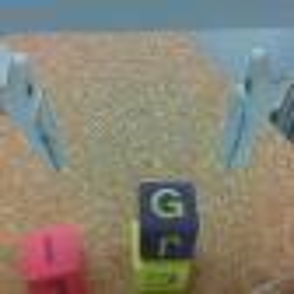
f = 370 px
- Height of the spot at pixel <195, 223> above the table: 7.0 cm
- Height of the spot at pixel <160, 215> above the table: 6.9 cm
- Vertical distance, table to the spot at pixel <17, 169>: 0.0 cm
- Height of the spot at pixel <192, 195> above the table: 7.0 cm
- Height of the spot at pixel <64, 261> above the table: 3.5 cm
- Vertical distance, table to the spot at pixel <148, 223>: 6.9 cm
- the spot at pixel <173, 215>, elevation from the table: 6.9 cm
